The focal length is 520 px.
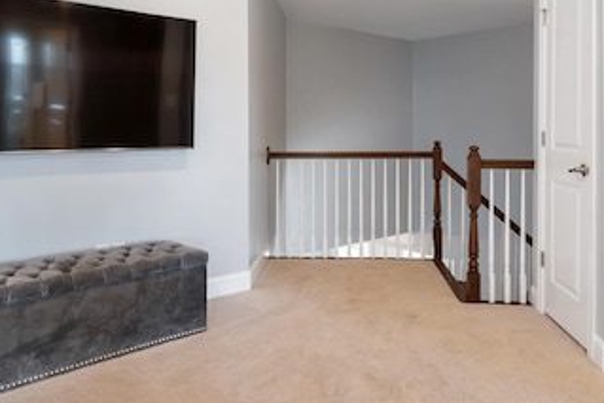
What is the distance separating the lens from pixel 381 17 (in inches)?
230

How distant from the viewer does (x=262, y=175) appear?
4355 mm

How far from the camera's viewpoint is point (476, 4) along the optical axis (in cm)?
519

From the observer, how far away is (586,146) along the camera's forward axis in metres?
2.61

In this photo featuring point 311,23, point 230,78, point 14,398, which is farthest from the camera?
point 311,23

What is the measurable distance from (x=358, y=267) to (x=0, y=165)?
9.02ft

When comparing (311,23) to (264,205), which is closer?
(264,205)

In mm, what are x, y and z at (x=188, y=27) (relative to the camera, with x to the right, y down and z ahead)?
(-724, -1113, 3174)

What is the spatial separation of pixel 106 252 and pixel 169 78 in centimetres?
109

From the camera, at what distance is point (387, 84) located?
715cm

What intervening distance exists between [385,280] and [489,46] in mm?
4052

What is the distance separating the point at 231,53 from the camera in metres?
3.48

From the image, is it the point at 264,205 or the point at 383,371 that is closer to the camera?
the point at 383,371

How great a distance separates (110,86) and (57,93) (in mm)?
301

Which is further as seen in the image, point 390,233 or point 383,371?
point 390,233

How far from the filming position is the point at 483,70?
6.64 metres

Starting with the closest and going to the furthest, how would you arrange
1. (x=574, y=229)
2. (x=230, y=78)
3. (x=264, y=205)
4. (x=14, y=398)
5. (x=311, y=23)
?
(x=14, y=398), (x=574, y=229), (x=230, y=78), (x=264, y=205), (x=311, y=23)

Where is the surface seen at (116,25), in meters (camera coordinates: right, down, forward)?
(-1.06, -1.01, 2.85)

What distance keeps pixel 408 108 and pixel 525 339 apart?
200 inches

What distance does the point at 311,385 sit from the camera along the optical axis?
240 cm

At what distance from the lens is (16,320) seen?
7.61ft

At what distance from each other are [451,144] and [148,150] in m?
5.07

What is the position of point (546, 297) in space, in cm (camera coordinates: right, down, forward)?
(147, 56, 326)
